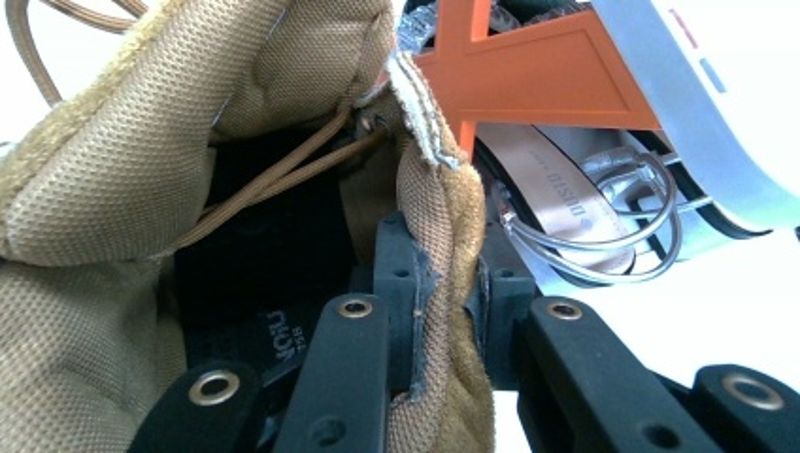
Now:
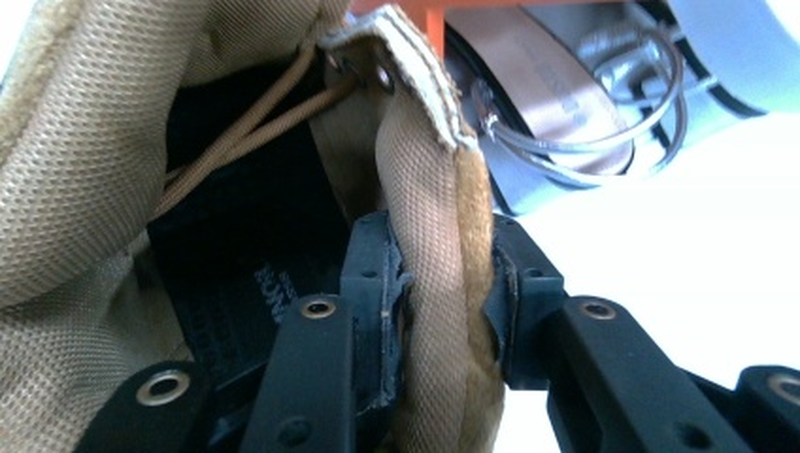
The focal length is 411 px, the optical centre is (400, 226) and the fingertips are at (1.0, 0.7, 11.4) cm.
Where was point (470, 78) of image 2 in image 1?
[490, 180]
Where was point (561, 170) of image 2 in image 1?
[570, 265]
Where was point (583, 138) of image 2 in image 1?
[590, 239]
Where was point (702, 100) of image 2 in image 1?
[694, 219]
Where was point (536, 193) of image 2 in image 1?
[548, 286]
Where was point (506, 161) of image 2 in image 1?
[522, 252]
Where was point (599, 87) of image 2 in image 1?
[602, 198]
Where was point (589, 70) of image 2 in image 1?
[593, 183]
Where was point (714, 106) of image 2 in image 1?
[705, 224]
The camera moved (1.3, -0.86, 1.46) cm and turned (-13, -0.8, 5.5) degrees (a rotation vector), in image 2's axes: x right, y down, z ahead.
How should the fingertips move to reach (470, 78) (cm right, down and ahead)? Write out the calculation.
In image 1: (490, 180)
Lens distortion: small
Corrected for the turn = (490, 180) rotated by (13, 0.8, -5.5) degrees = (492, 72)
Parallax in x = 492 - 470 = 22 px
Pixels from centre = 492 - 400 = 92 px
Depth = (focal length * move right - pixels from centre * move ahead) / parallax = (411 * 1.3 - 92 * 1.46) / 22 = (534.3 - 134.32) / 22 = 399.98 / 22 = 18.2 cm
Right of the camera = (x - centre x) * depth / focal length = (470 - 400) * 18.2 / 411 = 3.1 cm
Down from the camera = (y - centre y) * depth / focal length = (78 - 226) * 18.2 / 411 = -6.6 cm
From the fingertips = (right, down, depth) - fingertips = (3.1, -6.6, 18.2) - (1.0, 0.7, 11.4) = (2.1, -7.3, 6.8) cm
Would closing now pinch that exact spot? no
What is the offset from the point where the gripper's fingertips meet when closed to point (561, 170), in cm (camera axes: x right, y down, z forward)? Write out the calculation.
In image 1: (570, 265)
Lens distortion: small
Corrected for the turn = (570, 265) rotated by (13, 0.8, -5.5) degrees = (577, 154)
Parallax in x = 577 - 561 = 16 px
Pixels from centre = 577 - 400 = 177 px
Depth = (focal length * move right - pixels from centre * move ahead) / parallax = (411 * 1.3 - 177 * 1.46) / 16 = (534.3 - 258.42) / 16 = 275.88 / 16 = 17.2 cm
Right of the camera = (x - centre x) * depth / focal length = (561 - 400) * 17.2 / 411 = 6.7 cm
Down from the camera = (y - centre y) * depth / focal length = (170 - 226) * 17.2 / 411 = -2.3 cm
From the fingertips = (right, down, depth) - fingertips = (6.7, -2.3, 17.2) - (1.0, 0.7, 11.4) = (5.7, -3.0, 5.8) cm
Would closing now pinch that exact spot? no
